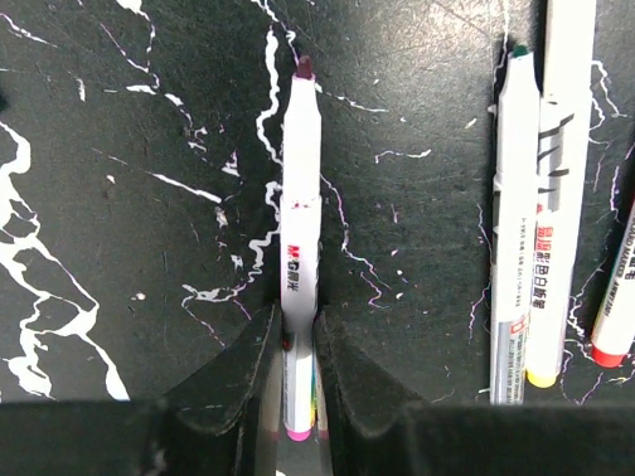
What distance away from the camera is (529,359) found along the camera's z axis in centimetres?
15.3

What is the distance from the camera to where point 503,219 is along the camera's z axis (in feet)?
0.407

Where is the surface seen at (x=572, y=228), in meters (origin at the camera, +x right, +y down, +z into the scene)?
(0.063, -0.002, 0.123)

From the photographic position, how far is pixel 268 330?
0.368 feet

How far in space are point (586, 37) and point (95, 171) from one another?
110 millimetres

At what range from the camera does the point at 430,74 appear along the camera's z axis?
0.106 metres

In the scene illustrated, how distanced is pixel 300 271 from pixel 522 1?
0.078 meters

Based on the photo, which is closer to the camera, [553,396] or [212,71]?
[212,71]

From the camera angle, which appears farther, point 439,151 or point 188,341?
point 188,341

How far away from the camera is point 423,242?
134 millimetres

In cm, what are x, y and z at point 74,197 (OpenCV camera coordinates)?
(-6.0, -1.0, 12.0)

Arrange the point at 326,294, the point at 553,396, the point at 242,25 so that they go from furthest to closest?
the point at 553,396 > the point at 326,294 > the point at 242,25

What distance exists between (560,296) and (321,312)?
0.213ft

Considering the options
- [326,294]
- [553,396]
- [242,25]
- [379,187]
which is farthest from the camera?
[553,396]

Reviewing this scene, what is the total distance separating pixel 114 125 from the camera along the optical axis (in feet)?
0.359

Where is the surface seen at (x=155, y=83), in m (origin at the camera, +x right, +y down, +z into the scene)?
(-0.034, -0.033, 0.104)

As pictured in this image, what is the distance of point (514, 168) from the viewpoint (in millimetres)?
115

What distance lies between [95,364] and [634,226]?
162 millimetres

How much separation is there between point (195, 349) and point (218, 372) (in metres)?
0.073

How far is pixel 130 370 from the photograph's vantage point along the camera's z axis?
0.531ft

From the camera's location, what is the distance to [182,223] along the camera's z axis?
0.127 metres

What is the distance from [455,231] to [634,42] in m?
0.056

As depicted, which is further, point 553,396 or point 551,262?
point 553,396
